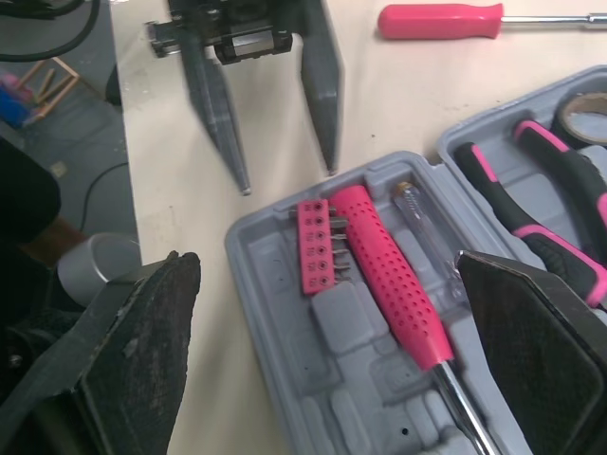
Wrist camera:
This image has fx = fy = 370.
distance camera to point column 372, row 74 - 27 cm
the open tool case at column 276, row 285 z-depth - 20 cm
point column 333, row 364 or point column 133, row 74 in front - point column 333, row 364
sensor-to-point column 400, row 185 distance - 21 cm
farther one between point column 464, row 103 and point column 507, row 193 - point column 464, row 103
